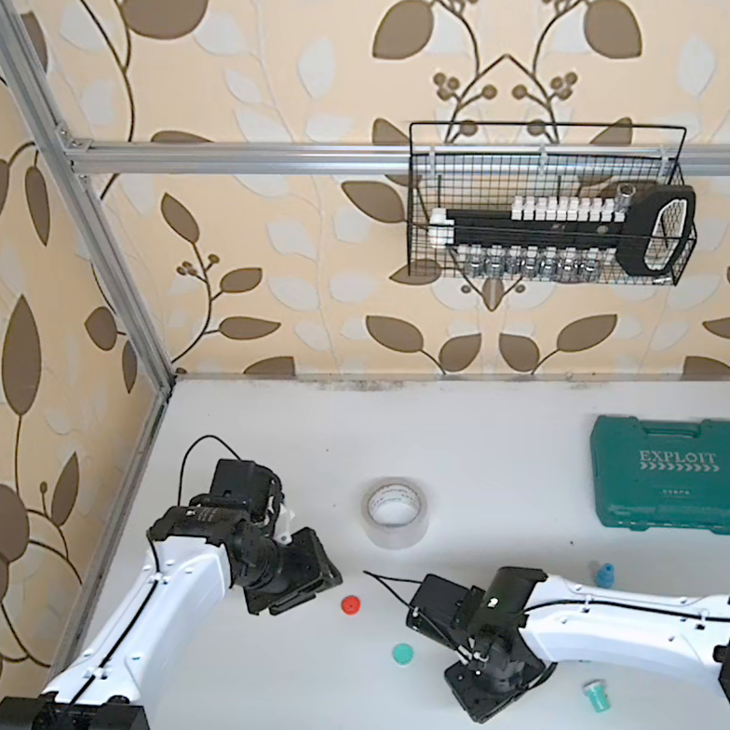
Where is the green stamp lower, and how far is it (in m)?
(596, 691), 0.868 m
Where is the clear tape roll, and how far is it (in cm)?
(395, 511), 104.3 cm
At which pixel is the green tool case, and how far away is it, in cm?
(645, 474), 104.3 cm
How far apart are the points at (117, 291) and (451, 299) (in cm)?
53.9
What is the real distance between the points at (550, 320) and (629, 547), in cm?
40.6
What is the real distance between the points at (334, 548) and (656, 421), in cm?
55.5
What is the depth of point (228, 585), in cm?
60.6
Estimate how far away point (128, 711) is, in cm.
42.9
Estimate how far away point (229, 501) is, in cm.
68.2
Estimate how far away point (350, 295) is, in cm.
112.7
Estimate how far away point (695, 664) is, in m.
0.496
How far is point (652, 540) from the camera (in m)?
1.020
